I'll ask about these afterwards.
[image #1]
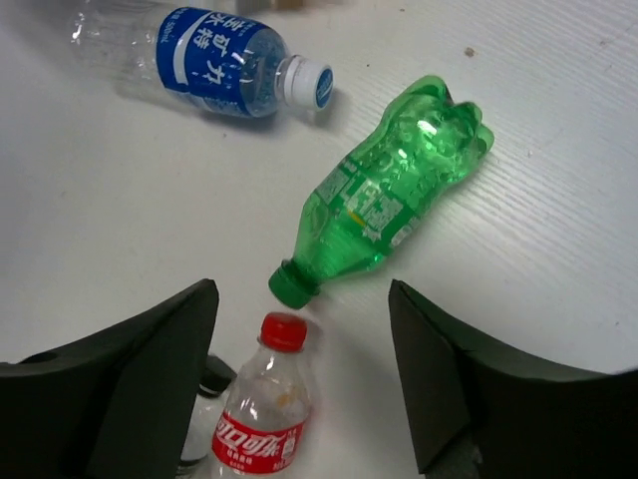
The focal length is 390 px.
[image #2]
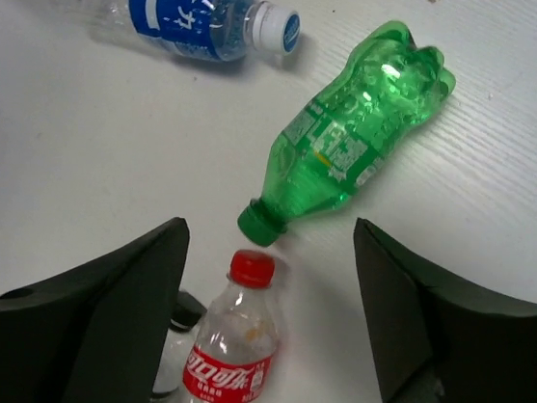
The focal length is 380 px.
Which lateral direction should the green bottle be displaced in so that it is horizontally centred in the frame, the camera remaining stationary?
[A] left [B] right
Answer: A
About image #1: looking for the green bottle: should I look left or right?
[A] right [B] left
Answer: A
